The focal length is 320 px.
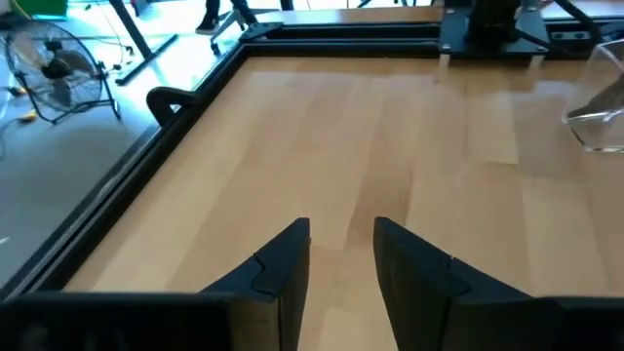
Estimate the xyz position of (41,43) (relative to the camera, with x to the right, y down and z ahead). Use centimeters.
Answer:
(-189.4, -94.0, 216.7)

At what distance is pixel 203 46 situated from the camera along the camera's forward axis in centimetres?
286.5

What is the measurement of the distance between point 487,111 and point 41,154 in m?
2.70

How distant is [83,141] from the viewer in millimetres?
2147

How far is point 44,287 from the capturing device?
0.28 m

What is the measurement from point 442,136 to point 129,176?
0.35 meters

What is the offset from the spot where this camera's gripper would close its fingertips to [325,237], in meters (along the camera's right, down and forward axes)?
(-0.001, 0.033, 0.175)

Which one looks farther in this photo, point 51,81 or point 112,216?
point 51,81

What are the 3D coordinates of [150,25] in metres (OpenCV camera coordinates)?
(-1.728, -1.612, 3.293)

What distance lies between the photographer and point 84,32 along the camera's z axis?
3235 millimetres

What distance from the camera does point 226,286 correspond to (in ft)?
0.20

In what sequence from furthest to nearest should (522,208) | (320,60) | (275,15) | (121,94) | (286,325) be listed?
1. (121,94)
2. (275,15)
3. (320,60)
4. (522,208)
5. (286,325)

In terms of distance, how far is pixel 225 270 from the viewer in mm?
278

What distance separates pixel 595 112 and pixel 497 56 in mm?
131

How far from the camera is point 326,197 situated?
315 mm

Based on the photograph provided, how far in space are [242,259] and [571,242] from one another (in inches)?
10.66

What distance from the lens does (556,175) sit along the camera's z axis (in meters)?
0.29

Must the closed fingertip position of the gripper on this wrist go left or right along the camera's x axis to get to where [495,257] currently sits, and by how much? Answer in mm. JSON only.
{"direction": "right", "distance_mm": 133}

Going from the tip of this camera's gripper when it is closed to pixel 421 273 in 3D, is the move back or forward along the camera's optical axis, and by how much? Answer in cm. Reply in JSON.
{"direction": "back", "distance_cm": 4.2}

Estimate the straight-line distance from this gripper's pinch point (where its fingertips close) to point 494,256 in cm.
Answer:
19.6

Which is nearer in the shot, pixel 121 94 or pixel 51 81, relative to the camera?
pixel 51 81

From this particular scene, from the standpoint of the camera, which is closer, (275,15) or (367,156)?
(367,156)

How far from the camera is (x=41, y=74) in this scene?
7.210 ft

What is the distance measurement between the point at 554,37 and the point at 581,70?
0.193ft

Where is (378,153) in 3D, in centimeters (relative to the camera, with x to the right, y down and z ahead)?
(7.0, -2.8, 34.4)

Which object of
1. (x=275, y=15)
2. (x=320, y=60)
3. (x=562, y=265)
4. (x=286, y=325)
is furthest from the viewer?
(x=275, y=15)

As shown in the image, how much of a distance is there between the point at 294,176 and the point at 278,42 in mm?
296
